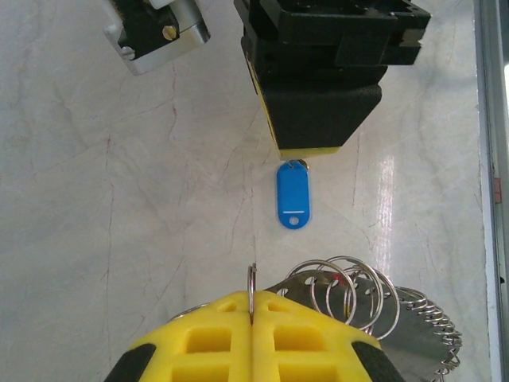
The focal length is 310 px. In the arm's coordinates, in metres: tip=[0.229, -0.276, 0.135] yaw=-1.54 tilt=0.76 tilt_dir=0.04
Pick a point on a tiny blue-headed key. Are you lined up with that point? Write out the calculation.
Tiny blue-headed key: at (292, 181)
Spot straight below the gripper: (252, 300)
Error right in the picture ≈ 0.028 m
Error up in the picture ≈ 0.080 m
Picture right, in the arm's axes = (cos(yaw), sin(yaw)) = (cos(-1.54), sin(-1.54)) = (0.031, -1.000)
Picture up, in the arm's axes = (-sin(yaw), cos(yaw)) = (1.000, 0.031)
Move = error right × picture right + error up × picture up = 0.028 × (0.031, -1.000) + 0.080 × (1.000, 0.031) = (0.081, -0.026) m
Target = tip + move = (0.229, -0.276) + (0.081, -0.026) = (0.310, -0.302) m
Distance to move = √(0.081² + (-0.026)²) = 0.085 m
Lined up (within 0.02 m)? 0.085 ≥ 0.02, so no
